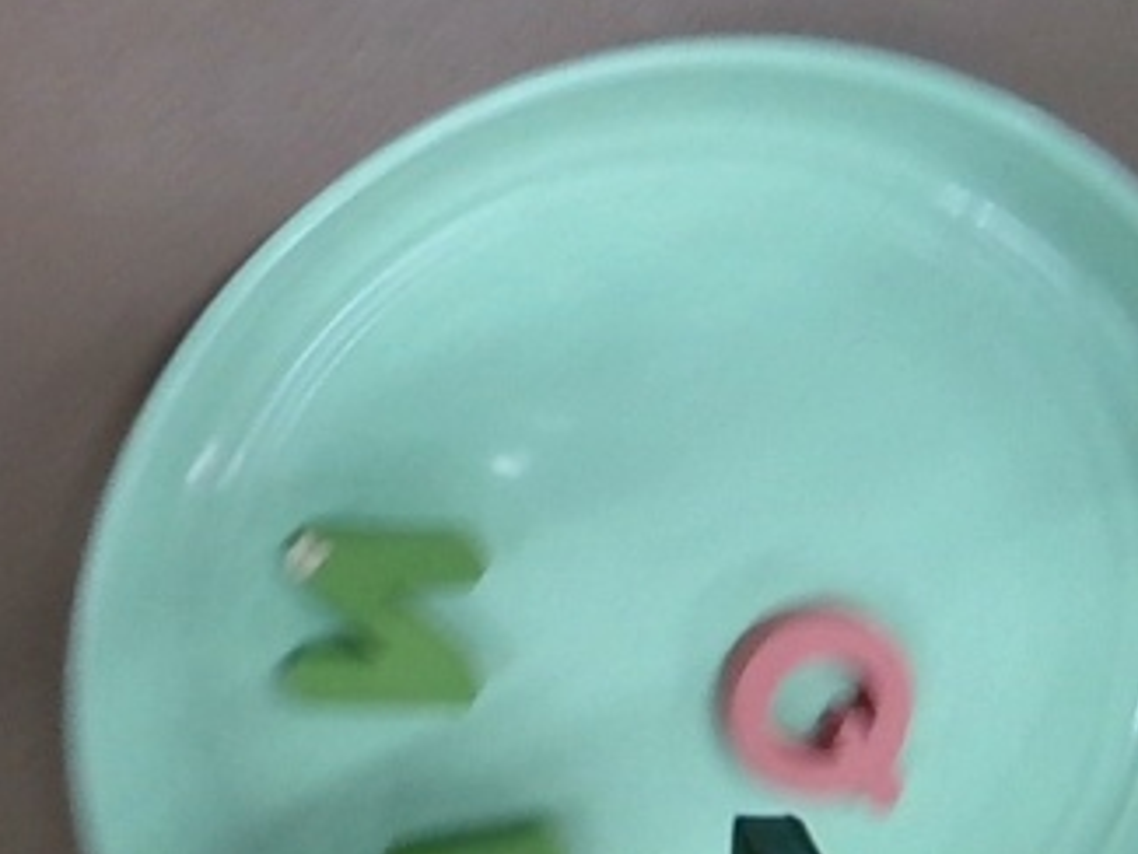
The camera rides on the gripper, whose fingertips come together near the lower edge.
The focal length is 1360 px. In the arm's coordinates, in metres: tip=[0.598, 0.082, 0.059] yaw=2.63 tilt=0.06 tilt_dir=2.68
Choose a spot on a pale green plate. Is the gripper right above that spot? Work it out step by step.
Pale green plate: at (737, 327)
Where the gripper would land: (328, 676)
Gap right in the image: about 0.069 m
Gap up in the image: about 0.056 m
Image right, in the arm's axes = (cos(yaw), sin(yaw)) = (cos(2.63), sin(2.63)) = (-0.872, 0.490)
Image up, in the arm's axes = (-sin(yaw), cos(yaw)) = (-0.490, -0.872)
Move = gap right * image right + gap up * image up = 0.069 * (-0.872, 0.490) + 0.056 * (-0.490, -0.872) = (-0.088, -0.015) m
New position = tip + move = (0.598, 0.082) + (-0.088, -0.015) = (0.510, 0.067) m
Distance to move = sqrt((-0.088)^2 + (-0.015)^2) = 0.089 m
Lined up (within 0.02 m)? 0.089 >= 0.02, so no
